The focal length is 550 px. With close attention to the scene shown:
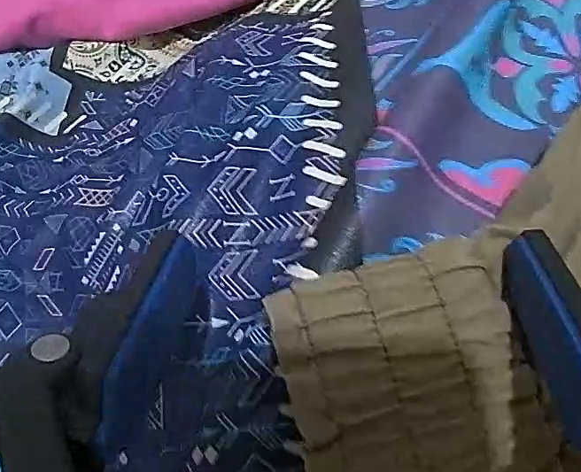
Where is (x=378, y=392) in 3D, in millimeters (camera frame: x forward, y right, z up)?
(105, 17, -32)

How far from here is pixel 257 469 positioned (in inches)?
5.07

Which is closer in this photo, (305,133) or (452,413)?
(452,413)

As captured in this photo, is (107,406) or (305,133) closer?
(107,406)

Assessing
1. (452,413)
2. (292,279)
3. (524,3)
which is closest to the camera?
(452,413)

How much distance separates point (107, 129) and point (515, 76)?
0.169 meters

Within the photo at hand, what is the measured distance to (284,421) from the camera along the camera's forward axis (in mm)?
132

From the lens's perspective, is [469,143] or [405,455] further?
[469,143]

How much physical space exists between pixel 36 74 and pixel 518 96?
0.212m

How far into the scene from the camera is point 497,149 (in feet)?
0.497

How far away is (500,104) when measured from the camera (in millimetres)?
156

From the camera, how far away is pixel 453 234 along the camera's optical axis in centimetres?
14.3

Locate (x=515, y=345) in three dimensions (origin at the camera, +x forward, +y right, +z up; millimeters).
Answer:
(103, 44, -24)

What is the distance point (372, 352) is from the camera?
0.352 feet

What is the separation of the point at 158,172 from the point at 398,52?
0.298 feet

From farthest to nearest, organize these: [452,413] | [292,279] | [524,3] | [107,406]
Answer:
[524,3] → [292,279] → [452,413] → [107,406]

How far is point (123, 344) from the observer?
8.4 cm

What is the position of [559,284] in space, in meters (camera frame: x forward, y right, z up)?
(0.091, 0.048, -0.011)

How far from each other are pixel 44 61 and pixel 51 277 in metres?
0.113

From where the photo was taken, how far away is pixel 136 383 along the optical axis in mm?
87

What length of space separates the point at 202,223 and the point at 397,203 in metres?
0.060

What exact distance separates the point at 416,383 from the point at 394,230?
0.050m

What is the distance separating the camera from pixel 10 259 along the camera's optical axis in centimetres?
19.2
